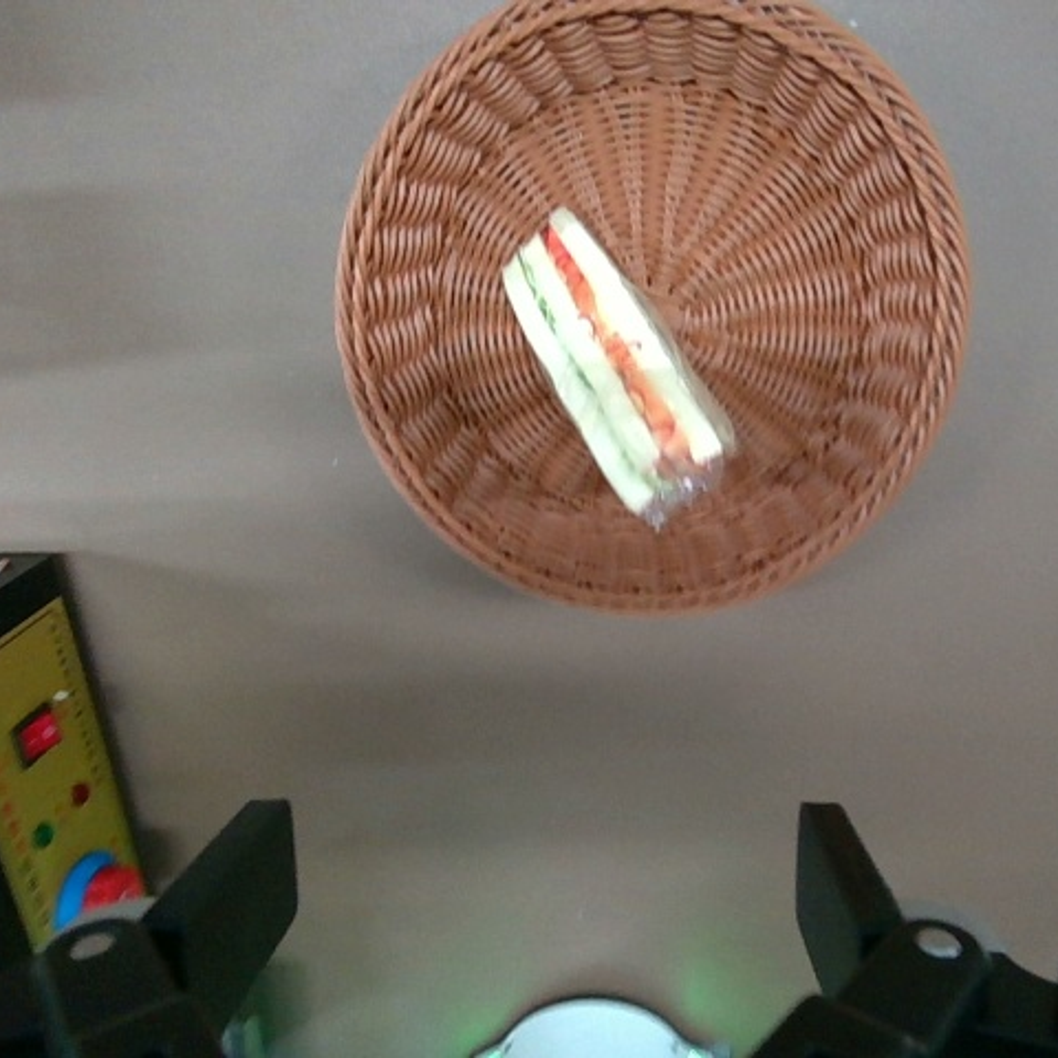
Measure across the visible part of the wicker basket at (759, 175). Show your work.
Real span ≈ 28.8 cm
Opposite edges: (338, 306), (966, 306)
Apparent span = 966 − 338 = 628 px
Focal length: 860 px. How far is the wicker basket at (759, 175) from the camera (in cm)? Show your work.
Distance = focal length × real span / apparent span = 860 × 28.8 / 628 = 39.4 cm
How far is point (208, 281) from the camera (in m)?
0.443
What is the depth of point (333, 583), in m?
0.508
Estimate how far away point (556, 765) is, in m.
0.556
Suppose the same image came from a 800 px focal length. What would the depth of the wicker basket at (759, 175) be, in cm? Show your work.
Distance = focal length × real span / apparent span = 800 × 28.8 / 628 = 36.7 cm
